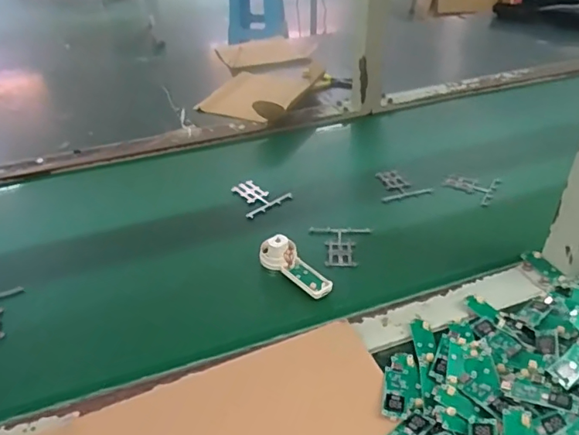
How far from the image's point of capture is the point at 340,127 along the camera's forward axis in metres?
0.84

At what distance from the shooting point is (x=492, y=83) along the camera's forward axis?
92.8 cm

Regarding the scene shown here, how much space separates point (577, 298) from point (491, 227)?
14.6 cm

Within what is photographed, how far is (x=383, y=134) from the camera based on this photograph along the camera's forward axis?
0.84 meters

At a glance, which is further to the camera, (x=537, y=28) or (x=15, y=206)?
(x=537, y=28)

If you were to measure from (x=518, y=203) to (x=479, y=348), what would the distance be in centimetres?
27.1

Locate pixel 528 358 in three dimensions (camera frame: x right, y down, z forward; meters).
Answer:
(0.195, 0.115, 0.415)

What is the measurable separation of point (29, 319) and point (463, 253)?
0.46 metres

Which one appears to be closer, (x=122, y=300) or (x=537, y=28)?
(x=122, y=300)

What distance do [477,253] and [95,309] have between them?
0.42 meters

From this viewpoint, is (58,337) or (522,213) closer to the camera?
(58,337)

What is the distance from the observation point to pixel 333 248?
22.48 inches

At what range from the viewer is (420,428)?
0.38m

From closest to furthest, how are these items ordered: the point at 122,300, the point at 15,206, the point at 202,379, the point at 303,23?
1. the point at 202,379
2. the point at 122,300
3. the point at 15,206
4. the point at 303,23

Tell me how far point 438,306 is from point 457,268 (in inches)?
2.88

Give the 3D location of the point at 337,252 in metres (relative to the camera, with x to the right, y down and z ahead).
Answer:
(0.053, 0.039, 0.564)

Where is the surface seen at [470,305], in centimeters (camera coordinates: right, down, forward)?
(17.3, 8.4, 48.7)

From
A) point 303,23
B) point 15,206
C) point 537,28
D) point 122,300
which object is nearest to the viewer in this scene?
point 122,300

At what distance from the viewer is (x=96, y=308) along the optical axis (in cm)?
55.0

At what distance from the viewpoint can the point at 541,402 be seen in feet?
1.22

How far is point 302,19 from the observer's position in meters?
2.69

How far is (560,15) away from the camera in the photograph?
118.7cm

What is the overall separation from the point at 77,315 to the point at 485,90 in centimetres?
76.0
